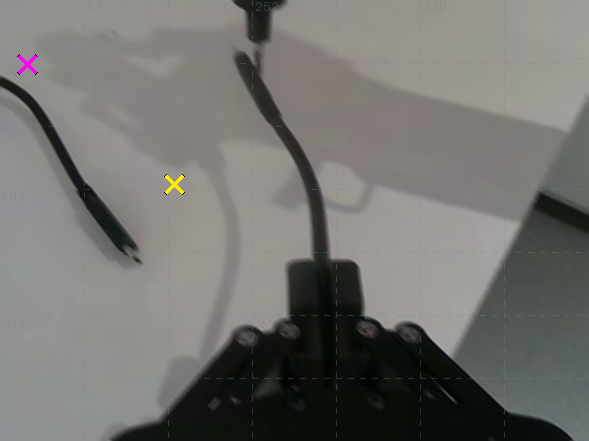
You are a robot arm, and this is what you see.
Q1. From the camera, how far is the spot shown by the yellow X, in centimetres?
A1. The distance between the lens and the spot shown by the yellow X is 27.0cm.

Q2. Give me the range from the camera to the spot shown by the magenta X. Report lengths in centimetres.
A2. From the viewpoint of this photo, the spot shown by the magenta X is 29.7cm away.

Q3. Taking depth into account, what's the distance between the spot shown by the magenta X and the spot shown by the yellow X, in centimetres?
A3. In the real scene, the spot shown by the magenta X and the spot shown by the yellow X are separated by 11.1cm, point to point.

